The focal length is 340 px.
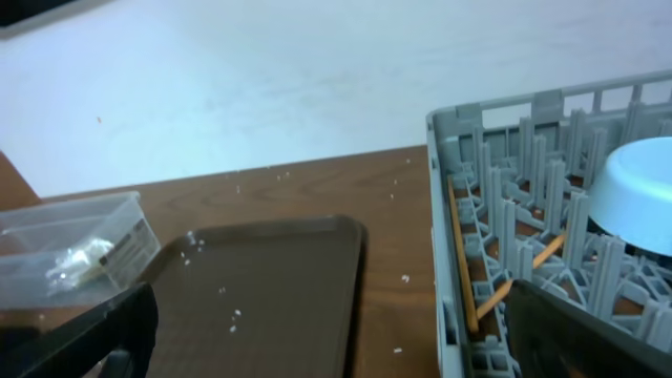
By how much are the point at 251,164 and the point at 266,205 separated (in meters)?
0.17

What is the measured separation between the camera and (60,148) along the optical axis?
2.643ft

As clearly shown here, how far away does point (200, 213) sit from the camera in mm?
598

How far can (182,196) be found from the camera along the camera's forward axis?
0.68m

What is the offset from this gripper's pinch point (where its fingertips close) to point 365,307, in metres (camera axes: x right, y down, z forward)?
(0.033, 0.084, 0.243)

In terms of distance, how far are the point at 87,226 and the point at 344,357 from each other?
0.48 metres

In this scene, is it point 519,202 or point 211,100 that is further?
point 211,100

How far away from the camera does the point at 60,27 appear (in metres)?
0.64

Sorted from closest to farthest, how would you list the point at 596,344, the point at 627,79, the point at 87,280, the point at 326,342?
the point at 596,344, the point at 326,342, the point at 627,79, the point at 87,280

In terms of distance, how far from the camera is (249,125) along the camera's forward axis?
65.5 centimetres

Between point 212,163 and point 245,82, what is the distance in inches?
8.06

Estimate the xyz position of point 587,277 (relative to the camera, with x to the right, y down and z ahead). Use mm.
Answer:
(216, 77, 287)

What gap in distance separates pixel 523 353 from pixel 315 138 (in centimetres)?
57.7

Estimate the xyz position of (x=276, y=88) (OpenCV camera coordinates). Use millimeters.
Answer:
(-99, -175, 602)

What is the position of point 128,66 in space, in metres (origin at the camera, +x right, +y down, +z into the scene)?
(-0.390, -0.231, 0.646)

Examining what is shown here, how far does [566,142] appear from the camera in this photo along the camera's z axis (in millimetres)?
437

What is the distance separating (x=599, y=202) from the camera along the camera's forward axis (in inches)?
11.20

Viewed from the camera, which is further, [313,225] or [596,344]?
[313,225]

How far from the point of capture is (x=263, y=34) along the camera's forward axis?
0.56 meters

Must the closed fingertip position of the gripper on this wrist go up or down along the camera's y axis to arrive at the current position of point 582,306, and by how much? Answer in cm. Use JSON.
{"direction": "down", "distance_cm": 5.7}

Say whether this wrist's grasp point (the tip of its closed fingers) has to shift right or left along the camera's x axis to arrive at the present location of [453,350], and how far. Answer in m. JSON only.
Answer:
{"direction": "right", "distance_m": 0.063}

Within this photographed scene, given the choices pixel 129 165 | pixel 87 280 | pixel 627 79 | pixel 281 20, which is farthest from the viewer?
pixel 129 165

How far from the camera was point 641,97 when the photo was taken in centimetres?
41.1

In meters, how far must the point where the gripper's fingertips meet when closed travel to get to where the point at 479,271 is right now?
0.27

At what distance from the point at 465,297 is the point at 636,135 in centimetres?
33.1

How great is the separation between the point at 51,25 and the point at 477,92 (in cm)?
78.1
